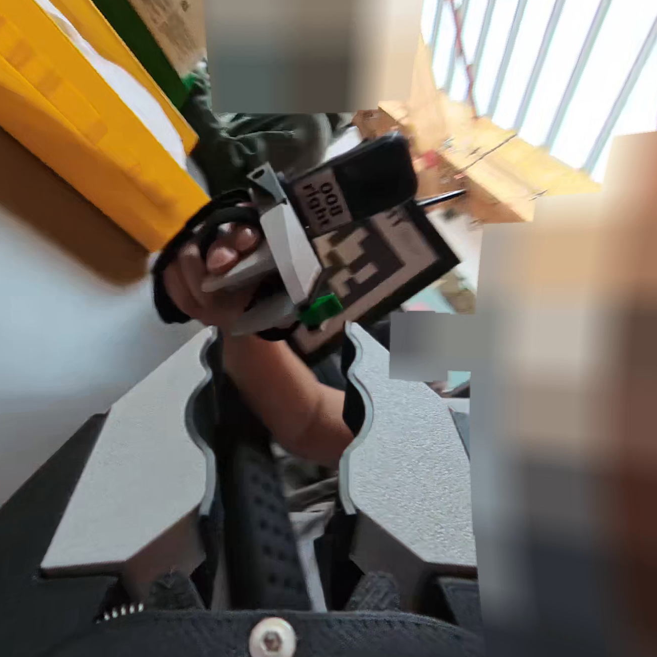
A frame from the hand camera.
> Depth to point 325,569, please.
405mm.
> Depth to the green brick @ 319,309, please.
162mm.
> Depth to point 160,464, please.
75mm.
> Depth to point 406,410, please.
95mm.
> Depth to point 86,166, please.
388mm.
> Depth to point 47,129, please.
356mm.
